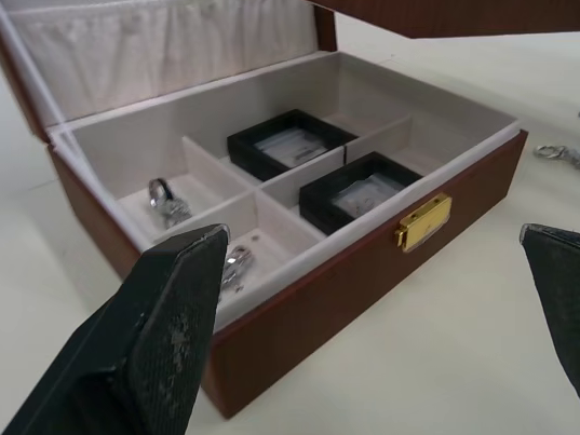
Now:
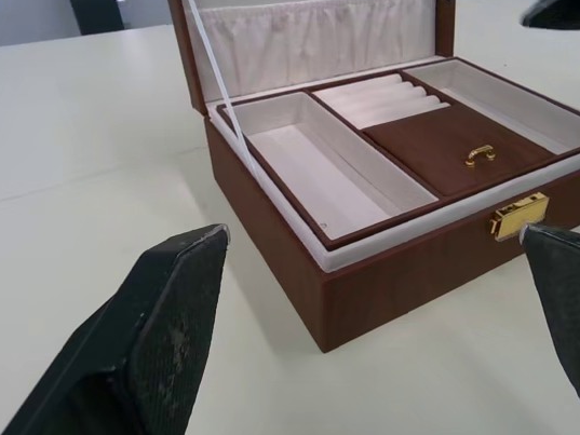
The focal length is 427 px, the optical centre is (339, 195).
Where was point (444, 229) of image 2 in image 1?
[346, 252]
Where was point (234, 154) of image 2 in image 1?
[86, 190]
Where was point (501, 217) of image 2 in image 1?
[406, 227]
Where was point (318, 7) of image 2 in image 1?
[177, 3]
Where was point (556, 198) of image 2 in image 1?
[458, 195]
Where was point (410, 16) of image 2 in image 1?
[287, 10]
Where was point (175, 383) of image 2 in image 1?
on the gripper
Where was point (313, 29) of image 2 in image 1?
[176, 30]
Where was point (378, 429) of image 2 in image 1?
out of view
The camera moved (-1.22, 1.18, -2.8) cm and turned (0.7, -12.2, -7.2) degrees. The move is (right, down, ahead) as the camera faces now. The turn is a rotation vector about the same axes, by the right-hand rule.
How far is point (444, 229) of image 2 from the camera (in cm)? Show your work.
In image 1: (346, 252)
Lens distortion: small
With the camera's turn undone = (346, 252) rotated by (-0.7, 12.2, 7.2) degrees = (431, 265)
Disparity in y = 265 - 229 = 36 px
Pixels from centre = 265 - 195 = 70 px
Depth = (focal length · move down - pixels from centre · move ahead) / disparity = (427 · 1.18 - 70 · (-2.8)) / 36 = (503.86 - (-196)) / 36 = 699.86 / 36 = 19.4 cm
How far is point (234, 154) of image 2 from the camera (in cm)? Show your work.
In image 1: (86, 190)
Lens distortion: small
With the camera's turn undone = (86, 190) rotated by (-0.7, 12.2, 7.2) degrees = (198, 172)
Disparity in x = 198 - 234 = -36 px
Pixels from centre = 198 - 339 = -141 px
Depth = (focal length · move right - pixels from centre · move ahead) / disparity = (427 · (-1.22) - (-141) · (-2.8)) / (-36) = (-520.94 - 394.8) / (-36) = -915.74 / (-36) = 25.4 cm
